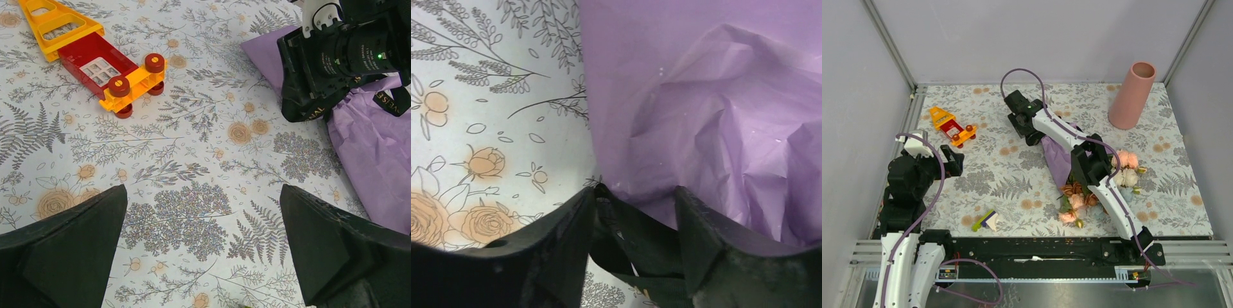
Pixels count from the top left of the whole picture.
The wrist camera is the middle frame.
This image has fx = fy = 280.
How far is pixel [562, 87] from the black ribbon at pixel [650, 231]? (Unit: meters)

0.089 m

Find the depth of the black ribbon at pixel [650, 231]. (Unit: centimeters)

14.2 cm, roughly.

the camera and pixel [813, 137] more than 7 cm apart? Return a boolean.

True

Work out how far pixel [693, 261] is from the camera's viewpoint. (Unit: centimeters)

Somewhere near 9.0 cm.

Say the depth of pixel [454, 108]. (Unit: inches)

Roughly 5.8 in from the viewpoint.

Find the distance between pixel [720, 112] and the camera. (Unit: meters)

It's about 0.136 m away.

